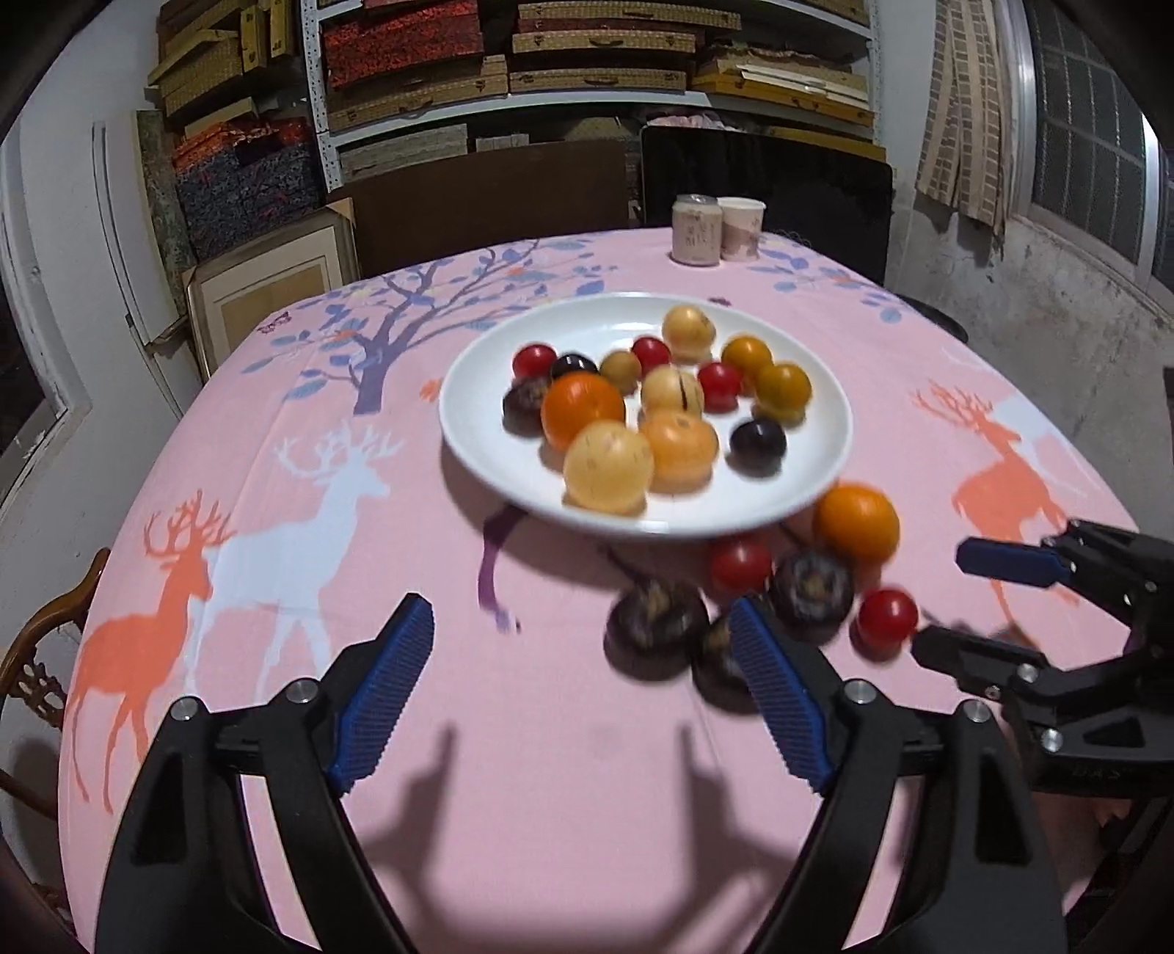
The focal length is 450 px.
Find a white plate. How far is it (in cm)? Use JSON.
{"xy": [593, 326], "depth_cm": 35.5}
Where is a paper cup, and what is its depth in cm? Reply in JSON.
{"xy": [739, 213], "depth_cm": 48.7}
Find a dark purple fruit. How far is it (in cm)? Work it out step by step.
Location: (756, 442)
Endpoints: (758, 417), (758, 472)
Apparent size = 472 - 417 = 55 px
True size ≈ 3.0 cm
Distance = focal length · true size / apparent size = 450 · 3.0 / 55 = 24.5 cm
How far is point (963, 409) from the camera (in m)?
0.29
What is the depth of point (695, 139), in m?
0.99
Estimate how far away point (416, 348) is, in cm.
39.0
